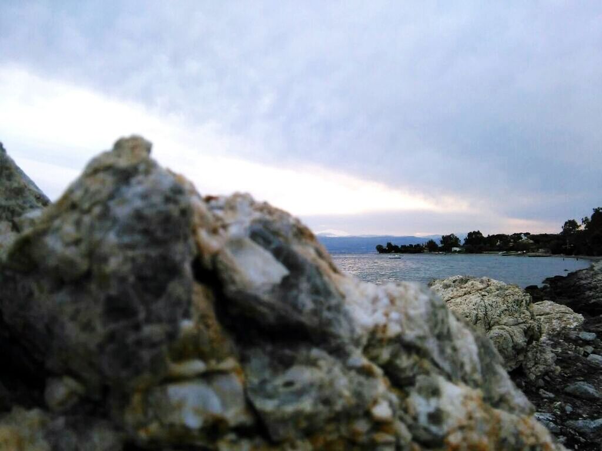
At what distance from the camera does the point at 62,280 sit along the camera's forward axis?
10.4 feet

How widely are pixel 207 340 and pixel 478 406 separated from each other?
9.82 feet

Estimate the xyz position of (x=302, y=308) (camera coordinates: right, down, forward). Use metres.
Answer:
(0.01, 0.80, 3.67)

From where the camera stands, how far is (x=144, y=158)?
11.2ft

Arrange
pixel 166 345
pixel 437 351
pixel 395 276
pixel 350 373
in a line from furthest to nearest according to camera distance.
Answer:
pixel 395 276, pixel 437 351, pixel 350 373, pixel 166 345

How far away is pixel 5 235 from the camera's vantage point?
4871mm

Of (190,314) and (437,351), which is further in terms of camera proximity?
(437,351)

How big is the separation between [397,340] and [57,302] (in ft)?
10.7

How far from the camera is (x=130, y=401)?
3.08 m

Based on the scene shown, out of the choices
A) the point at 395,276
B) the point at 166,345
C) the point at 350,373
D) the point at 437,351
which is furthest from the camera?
the point at 395,276

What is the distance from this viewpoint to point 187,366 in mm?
3125

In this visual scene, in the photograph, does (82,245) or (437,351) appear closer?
(82,245)

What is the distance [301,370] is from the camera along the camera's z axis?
3.46m

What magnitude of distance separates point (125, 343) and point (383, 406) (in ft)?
7.74

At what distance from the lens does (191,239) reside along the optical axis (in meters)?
3.31

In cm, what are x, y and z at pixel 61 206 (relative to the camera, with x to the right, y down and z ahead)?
(-218, -17, 345)

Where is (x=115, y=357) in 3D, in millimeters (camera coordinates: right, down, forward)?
(-1431, 1023, 2932)

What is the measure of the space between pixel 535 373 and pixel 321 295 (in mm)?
12462

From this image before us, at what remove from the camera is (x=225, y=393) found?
10.6ft

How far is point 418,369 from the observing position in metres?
4.08

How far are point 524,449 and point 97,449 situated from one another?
4.34 m

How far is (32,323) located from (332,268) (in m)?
3.03

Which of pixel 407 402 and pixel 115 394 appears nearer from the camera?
pixel 115 394
